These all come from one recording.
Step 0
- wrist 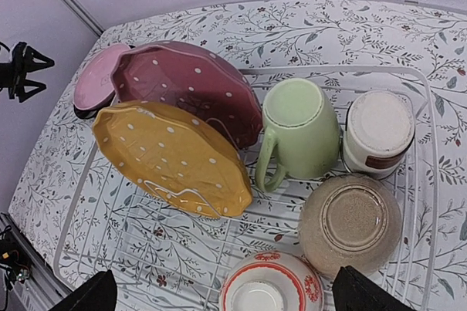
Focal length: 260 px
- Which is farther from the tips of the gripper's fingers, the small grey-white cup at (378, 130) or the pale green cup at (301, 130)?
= small grey-white cup
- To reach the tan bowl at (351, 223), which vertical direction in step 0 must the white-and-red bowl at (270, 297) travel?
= up
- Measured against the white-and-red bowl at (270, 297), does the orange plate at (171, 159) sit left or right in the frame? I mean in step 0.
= left
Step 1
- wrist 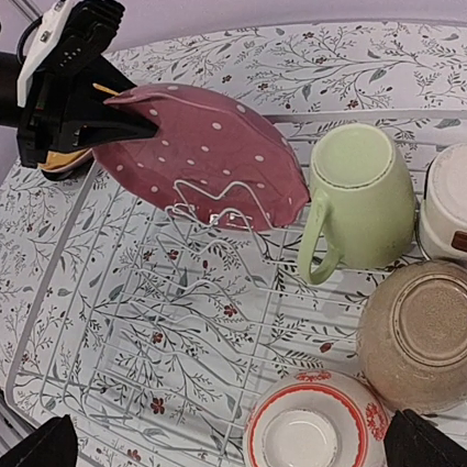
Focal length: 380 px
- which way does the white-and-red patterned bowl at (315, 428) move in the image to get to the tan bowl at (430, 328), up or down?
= up
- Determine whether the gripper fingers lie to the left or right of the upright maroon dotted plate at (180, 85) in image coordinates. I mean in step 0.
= right
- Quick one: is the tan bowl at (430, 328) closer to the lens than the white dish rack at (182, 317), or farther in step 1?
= closer
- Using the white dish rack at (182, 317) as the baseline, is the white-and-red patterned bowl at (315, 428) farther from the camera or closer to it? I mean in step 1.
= closer
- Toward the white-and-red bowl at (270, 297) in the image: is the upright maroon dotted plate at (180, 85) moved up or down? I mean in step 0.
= down
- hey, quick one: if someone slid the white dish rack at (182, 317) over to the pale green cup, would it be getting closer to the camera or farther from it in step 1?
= closer
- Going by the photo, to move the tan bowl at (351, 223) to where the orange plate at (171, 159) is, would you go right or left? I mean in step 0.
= left
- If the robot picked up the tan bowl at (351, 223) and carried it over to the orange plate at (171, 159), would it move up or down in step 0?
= up
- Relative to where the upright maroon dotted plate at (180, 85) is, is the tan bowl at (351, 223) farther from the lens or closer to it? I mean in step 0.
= closer
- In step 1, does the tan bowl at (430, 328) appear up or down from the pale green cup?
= down
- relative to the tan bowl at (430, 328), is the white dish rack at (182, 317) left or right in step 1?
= left
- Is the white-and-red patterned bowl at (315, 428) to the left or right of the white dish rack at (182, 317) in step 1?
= right
